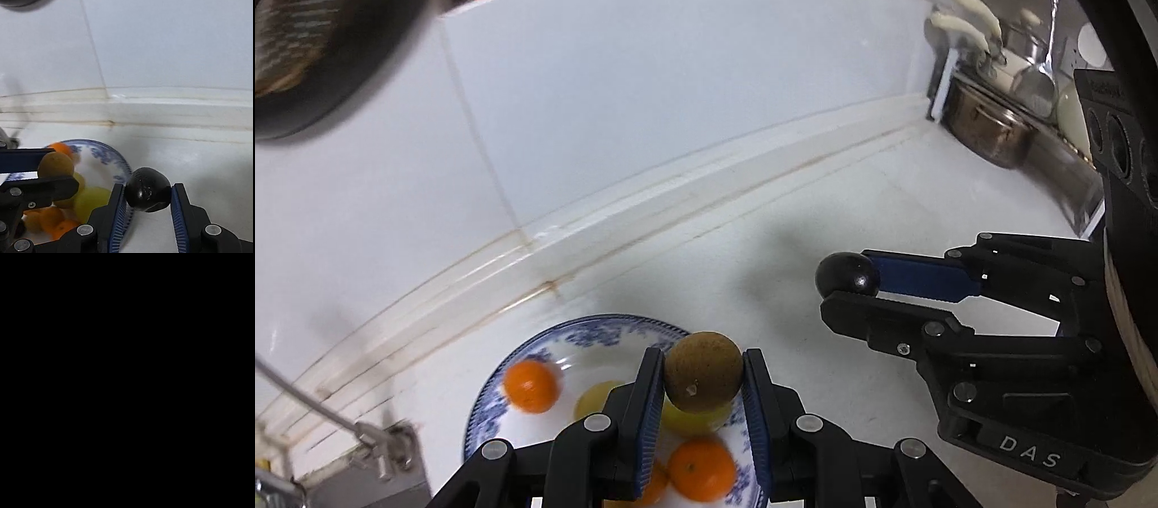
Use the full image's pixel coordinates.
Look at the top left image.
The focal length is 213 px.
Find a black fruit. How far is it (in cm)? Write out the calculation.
Location: (147, 194)
Edge pixels: (124, 190), (171, 190)
Size in the image = 171 - 124 = 47 px
True size ~ 2.5 cm
Depth = focal length * true size / size in the image = 213 * 2.5 / 47 = 11.3 cm
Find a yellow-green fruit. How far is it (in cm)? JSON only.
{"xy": [91, 200], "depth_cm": 20.5}
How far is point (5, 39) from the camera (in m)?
0.30
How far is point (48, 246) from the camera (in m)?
0.07
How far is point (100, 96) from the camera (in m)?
0.35
